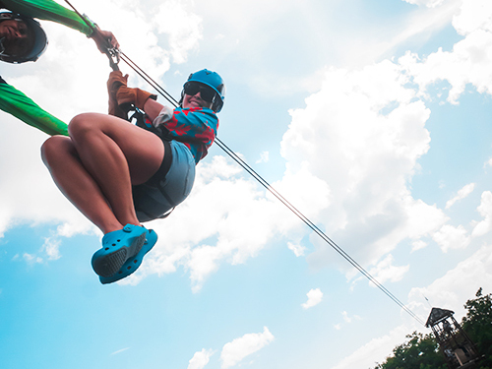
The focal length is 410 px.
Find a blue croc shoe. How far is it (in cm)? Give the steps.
Location: (133, 261)
Opposite edges: (106, 283), (156, 233)
Span in pixels = sqrt((156 - 106)^2 + (283 - 233)^2) = 71 px
Physical span: about 24.0 cm
Distance from the camera = focal length * physical span / span in pixels = 410 * 24.0 / 71 = 138.6 cm
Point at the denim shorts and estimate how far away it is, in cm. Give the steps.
Location: (165, 184)
Opposite edges: (141, 220), (189, 150)
Span in pixels = sqrt((189 - 141)^2 + (220 - 150)^2) = 85 px
Physical span: about 34.4 cm
Distance from the camera = focal length * physical span / span in pixels = 410 * 34.4 / 85 = 165.9 cm
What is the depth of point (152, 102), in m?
1.79
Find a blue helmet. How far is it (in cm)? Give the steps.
Location: (212, 84)
Opposite edges: (201, 70), (222, 105)
Span in pixels = sqrt((222 - 201)^2 + (105 - 70)^2) = 41 px
Physical span: about 21.7 cm
Distance from the camera = focal length * physical span / span in pixels = 410 * 21.7 / 41 = 217.0 cm
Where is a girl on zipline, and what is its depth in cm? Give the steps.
Location: (134, 163)
Opposite edges: (92, 266), (205, 69)
Span in pixels = sqrt((205 - 92)^2 + (266 - 69)^2) = 227 px
Physical span: about 82.2 cm
Distance from the camera = focal length * physical span / span in pixels = 410 * 82.2 / 227 = 148.5 cm
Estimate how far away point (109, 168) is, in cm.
141.4
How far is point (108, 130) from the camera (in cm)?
143.0
